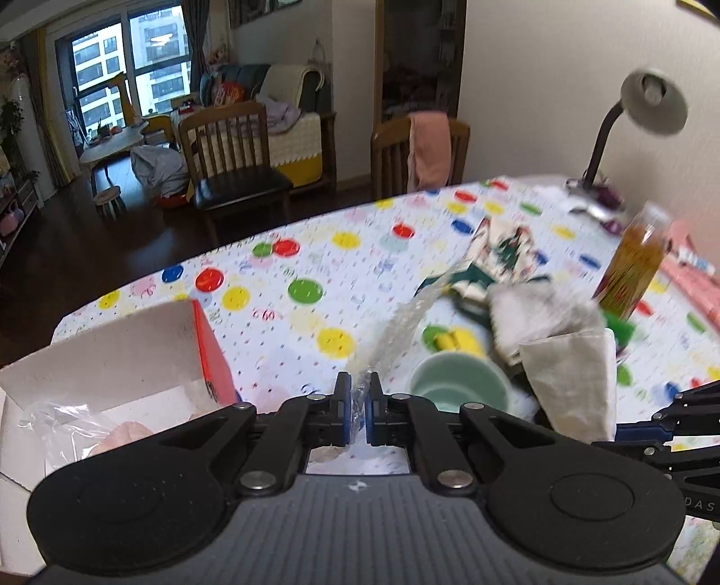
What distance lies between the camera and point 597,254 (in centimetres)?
50.2

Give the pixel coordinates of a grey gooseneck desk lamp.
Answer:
(648,104)

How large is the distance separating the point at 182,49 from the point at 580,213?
4811 millimetres

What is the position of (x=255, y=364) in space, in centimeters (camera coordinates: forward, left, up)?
(34.6, 10.8, -6.7)

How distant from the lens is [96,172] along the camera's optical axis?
2.606m

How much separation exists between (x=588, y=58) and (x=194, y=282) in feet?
3.507

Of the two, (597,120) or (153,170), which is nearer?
(597,120)

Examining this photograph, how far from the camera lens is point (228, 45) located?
121.88 inches

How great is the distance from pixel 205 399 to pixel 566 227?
2.199 feet

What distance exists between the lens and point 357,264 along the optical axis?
0.466m

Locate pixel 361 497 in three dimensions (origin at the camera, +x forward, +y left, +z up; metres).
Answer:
(0.055, -0.001, -0.036)

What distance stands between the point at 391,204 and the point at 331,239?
0.153 metres

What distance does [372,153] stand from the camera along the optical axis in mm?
938

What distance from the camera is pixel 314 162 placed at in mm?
1825

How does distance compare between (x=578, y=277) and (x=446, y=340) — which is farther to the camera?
(x=578, y=277)

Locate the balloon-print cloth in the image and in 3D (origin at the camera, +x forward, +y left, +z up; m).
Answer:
(314,256), at (0.480, 0.060, 0.064)

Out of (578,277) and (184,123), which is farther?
(184,123)

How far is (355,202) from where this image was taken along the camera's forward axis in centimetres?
207.9

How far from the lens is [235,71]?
2.648 meters
